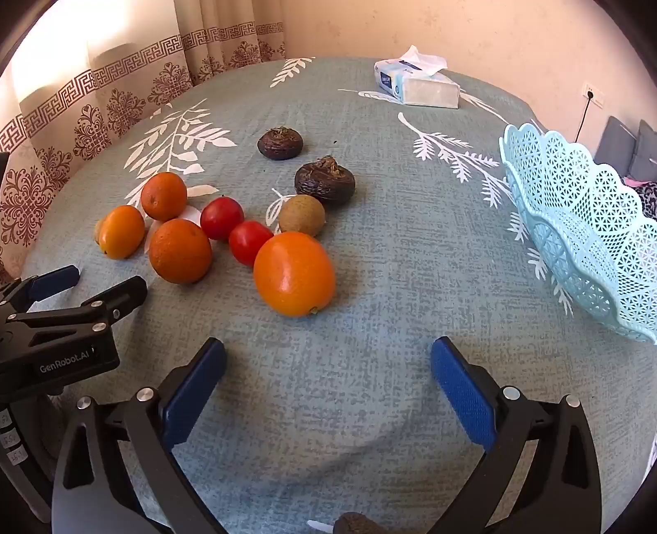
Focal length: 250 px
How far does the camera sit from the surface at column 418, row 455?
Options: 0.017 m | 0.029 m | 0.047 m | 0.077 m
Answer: 0.077 m
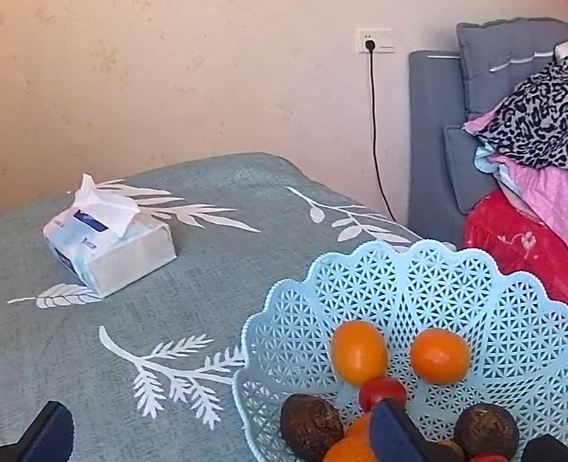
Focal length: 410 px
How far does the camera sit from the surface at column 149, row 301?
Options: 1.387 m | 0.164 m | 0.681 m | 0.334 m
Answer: 0.334 m
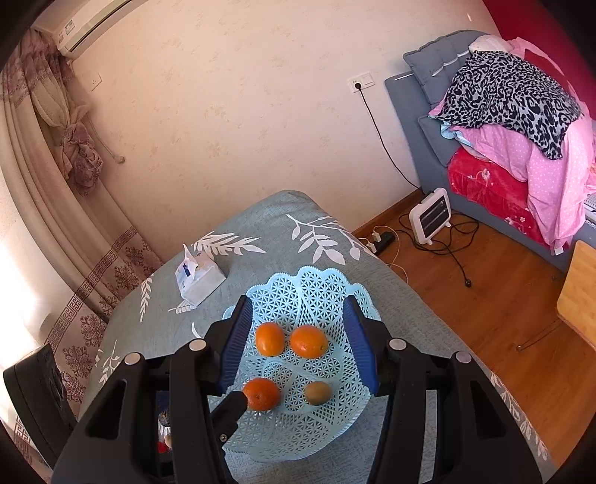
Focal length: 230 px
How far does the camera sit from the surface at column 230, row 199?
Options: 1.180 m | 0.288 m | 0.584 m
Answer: 1.180 m
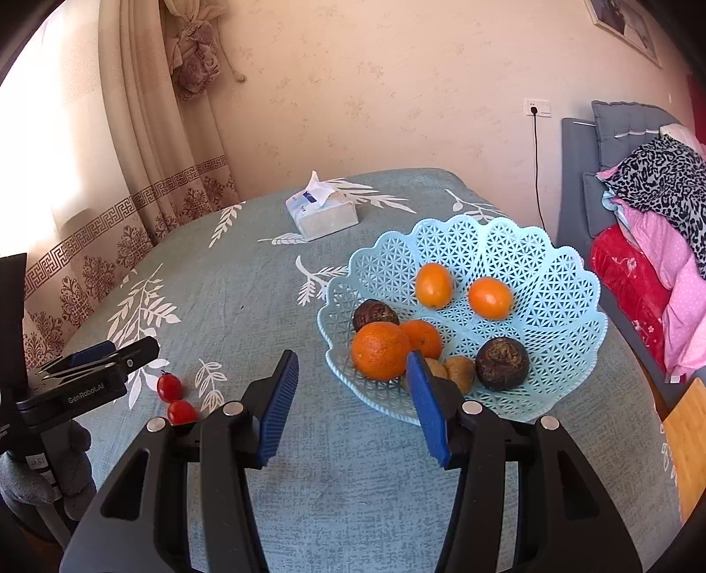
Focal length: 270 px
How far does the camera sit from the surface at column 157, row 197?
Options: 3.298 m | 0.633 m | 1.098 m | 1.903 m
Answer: 0.633 m
